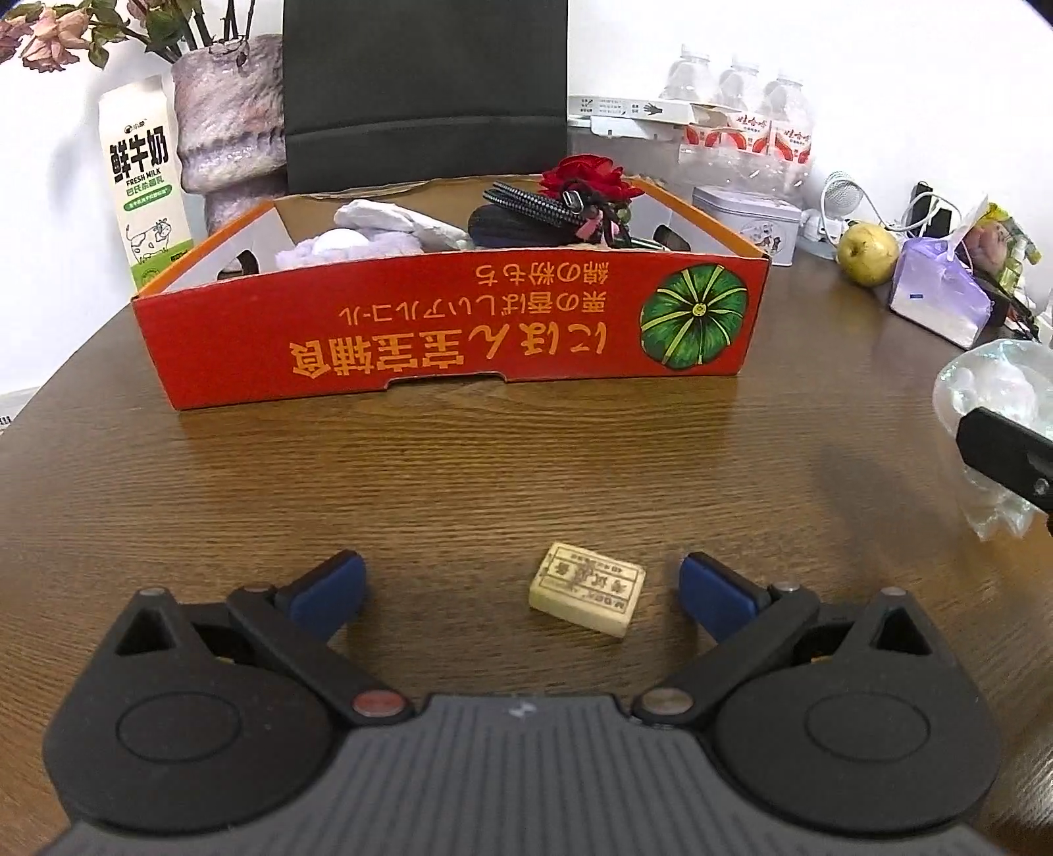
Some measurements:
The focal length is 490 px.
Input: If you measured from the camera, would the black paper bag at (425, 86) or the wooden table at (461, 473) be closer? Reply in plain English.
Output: The wooden table, I think.
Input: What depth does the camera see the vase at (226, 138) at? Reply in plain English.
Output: Looks like 32 centimeters.
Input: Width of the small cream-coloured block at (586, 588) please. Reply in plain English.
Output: Around 3 centimeters across.
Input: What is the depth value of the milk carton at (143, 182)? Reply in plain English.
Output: Roughly 30 centimeters.
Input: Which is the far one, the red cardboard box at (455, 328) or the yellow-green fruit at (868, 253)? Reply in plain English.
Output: The more distant is the yellow-green fruit.
